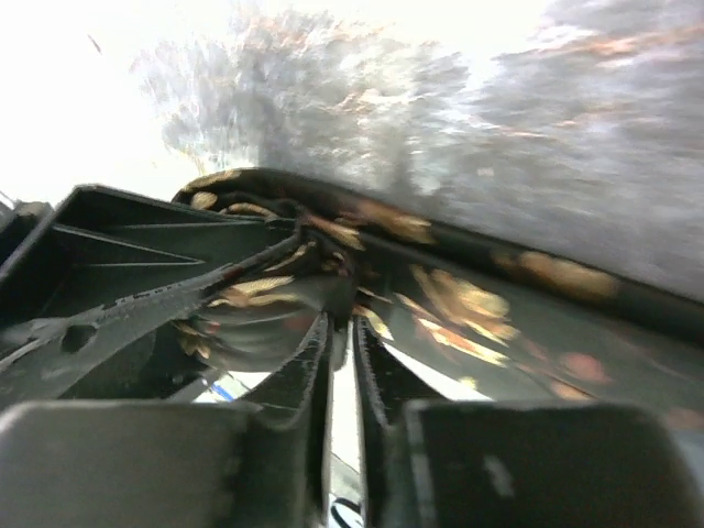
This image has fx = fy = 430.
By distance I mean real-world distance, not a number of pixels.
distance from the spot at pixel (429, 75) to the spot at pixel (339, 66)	2.7 cm
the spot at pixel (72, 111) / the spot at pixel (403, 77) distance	21.7 cm
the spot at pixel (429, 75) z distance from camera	10.3 cm
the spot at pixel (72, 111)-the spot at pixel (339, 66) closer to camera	the spot at pixel (339, 66)
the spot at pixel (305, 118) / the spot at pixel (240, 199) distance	5.0 cm
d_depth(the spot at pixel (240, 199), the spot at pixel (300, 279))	2.3 cm
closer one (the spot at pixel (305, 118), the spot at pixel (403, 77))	the spot at pixel (403, 77)
